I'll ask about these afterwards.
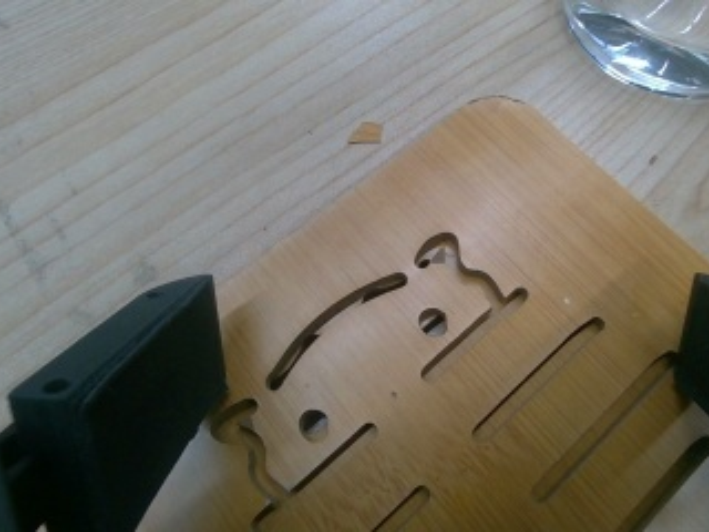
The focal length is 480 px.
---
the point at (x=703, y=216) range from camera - 0.11 m
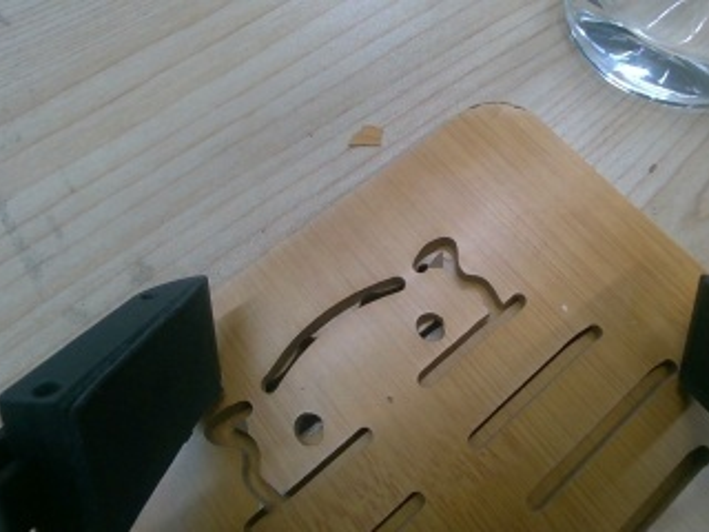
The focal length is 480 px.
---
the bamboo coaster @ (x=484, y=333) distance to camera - 0.10 m
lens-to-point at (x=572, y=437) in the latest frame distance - 0.09 m
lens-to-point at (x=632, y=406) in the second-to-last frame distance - 0.09 m
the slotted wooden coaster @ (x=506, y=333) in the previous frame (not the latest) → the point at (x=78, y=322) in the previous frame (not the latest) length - 0.10 m
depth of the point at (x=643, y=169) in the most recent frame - 0.12 m
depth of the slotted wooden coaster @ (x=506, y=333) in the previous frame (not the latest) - 0.10 m
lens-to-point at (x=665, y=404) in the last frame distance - 0.09 m
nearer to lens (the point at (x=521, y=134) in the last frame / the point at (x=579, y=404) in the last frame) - the point at (x=579, y=404) in the last frame
